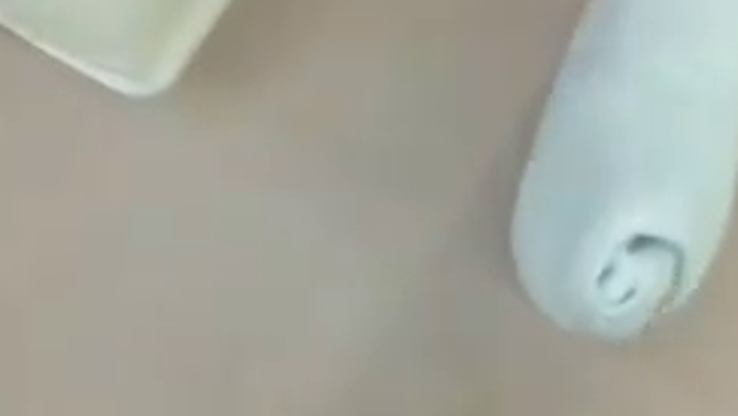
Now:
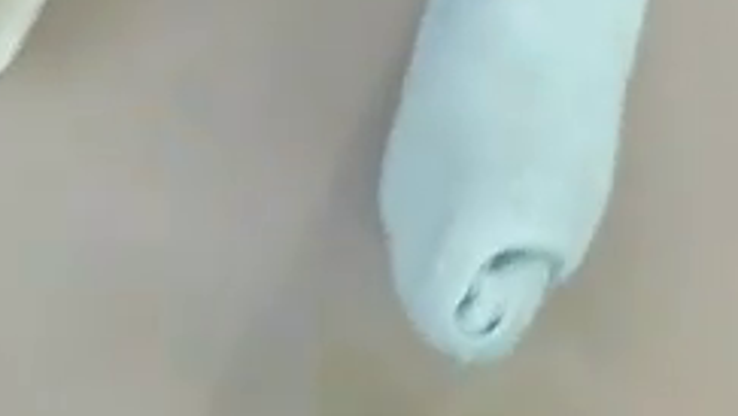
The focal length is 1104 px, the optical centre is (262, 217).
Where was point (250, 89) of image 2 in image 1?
[393, 128]
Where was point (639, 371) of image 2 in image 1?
out of view
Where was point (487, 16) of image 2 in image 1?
[624, 62]
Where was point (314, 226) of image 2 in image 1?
[441, 258]
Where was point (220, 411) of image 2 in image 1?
out of view
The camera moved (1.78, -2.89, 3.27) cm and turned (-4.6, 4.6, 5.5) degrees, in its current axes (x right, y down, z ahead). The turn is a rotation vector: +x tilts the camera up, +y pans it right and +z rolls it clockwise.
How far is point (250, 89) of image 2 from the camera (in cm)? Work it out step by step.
In image 1: (393, 128)
Lens distortion: small
Corrected for the turn = (393, 128) rotated by (4.6, -4.6, -5.5) degrees = (291, 31)
Disparity in y = 31 - 89 = -58 px
Pixels from centre = 31 - 217 = -186 px
Depth = (focal length · move down - pixels from centre · move ahead) / disparity = (1104 · (-2.89) - (-186) · 3.27) / (-58) = (-3190.56 - (-608.22)) / (-58) = -2582.34 / (-58) = 44.5 cm
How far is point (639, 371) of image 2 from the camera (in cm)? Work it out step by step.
In image 1: out of view, so can't triangulate
Estimated depth ≈ 41.9 cm
